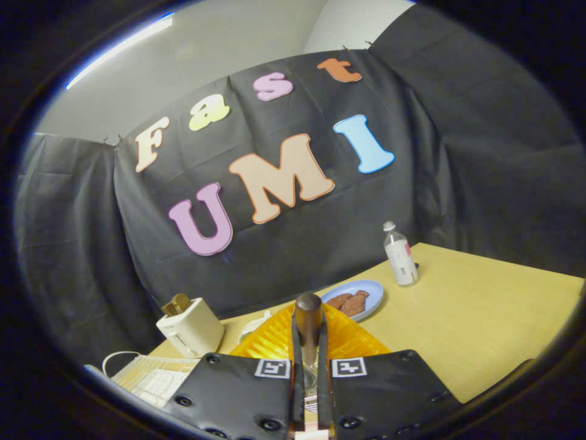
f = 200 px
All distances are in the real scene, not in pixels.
distance from the point at <343, 140> to the point at <394, 178>: 27 cm
dist the point at <463, 258> to the point at <276, 241>: 68 cm
far object the point at <463, 258> vs the point at <164, 294>: the point at <164, 294>
the point at <343, 140> distance from viewpoint: 76 cm
